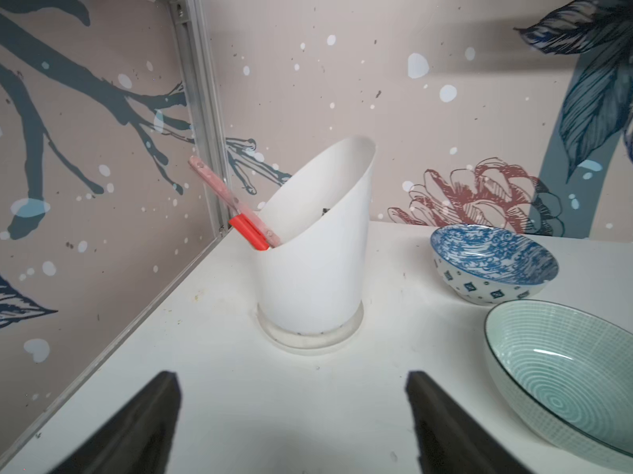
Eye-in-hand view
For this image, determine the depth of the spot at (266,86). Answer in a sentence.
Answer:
It's 44.7 cm away.
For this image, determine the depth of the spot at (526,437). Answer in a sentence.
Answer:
It's 20.7 cm away.
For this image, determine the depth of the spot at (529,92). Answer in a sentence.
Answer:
It's 40.4 cm away.
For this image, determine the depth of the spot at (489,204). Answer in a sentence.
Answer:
It's 47.2 cm away.
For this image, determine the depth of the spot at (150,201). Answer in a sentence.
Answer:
It's 37.8 cm away.
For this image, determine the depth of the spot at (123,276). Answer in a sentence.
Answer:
It's 34.1 cm away.
